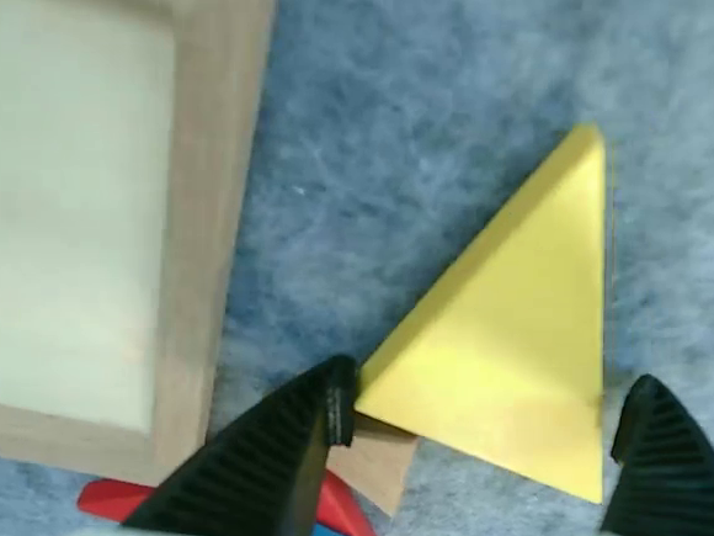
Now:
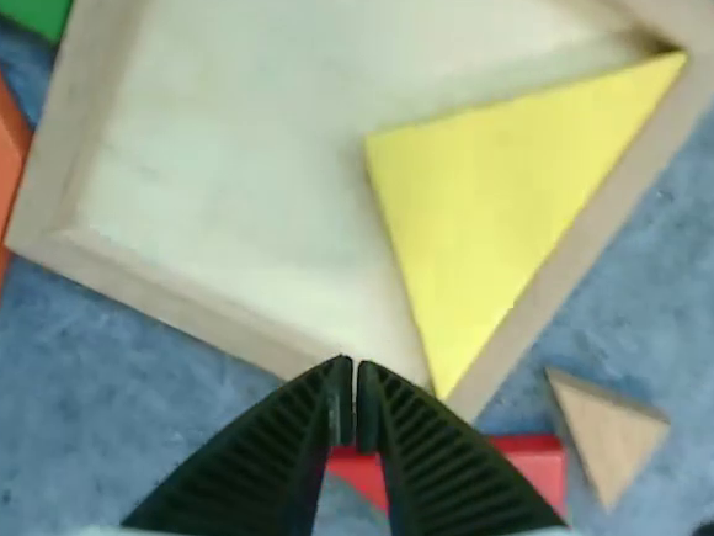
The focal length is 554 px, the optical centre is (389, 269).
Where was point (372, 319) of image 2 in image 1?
[51, 383]
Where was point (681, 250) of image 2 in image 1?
[369, 254]
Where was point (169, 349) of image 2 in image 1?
out of view
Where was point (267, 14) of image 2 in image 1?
out of view
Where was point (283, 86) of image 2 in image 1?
out of view
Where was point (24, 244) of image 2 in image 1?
out of view
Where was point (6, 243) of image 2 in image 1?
out of view
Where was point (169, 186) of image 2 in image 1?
out of view
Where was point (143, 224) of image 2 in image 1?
out of view
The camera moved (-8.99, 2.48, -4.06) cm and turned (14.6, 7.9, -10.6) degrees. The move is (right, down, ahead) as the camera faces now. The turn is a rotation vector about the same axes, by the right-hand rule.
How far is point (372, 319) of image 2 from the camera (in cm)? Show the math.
Same point in image 1: (51, 383)
Lens distortion: small
With the camera's turn undone = (51, 383) rotated by (-14.6, -7.9, 10.6) degrees = (-132, 475)
Shift in x = -132 - 372 = -504 px
Pixels from centre = -132 - 389 = -521 px
Depth = (focal length × move right - pixels from centre × move ahead) / shift = (554 × (-8.99) - (-521) × (-4.06)) / (-504) = (-4980.46 - 2115.26) / (-504) = -7095.72 / (-504) = 14.1 cm
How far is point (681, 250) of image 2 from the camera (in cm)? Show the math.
Same point in image 1: (369, 254)
Lens distortion: small
With the camera's turn undone = (369, 254) rotated by (-14.6, -7.9, 10.6) degrees = (280, 387)
Shift in x = 280 - 681 = -401 px
Pixels from centre = 280 - 389 = -109 px
Depth = (focal length × move right - pixels from centre × move ahead) / shift = (554 × (-8.99) - (-109) × (-4.06)) / (-401) = (-4980.46 - 442.54) / (-401) = -5423 / (-401) = 13.5 cm
